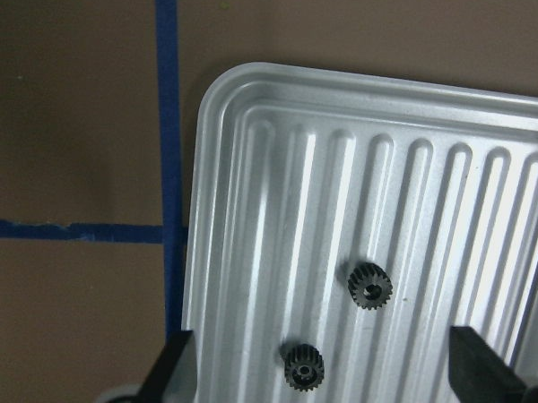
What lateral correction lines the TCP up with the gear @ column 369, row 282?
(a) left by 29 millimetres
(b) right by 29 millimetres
b

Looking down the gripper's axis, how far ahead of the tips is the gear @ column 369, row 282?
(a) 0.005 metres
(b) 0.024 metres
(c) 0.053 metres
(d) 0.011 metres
c

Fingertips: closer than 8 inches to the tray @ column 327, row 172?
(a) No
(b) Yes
b

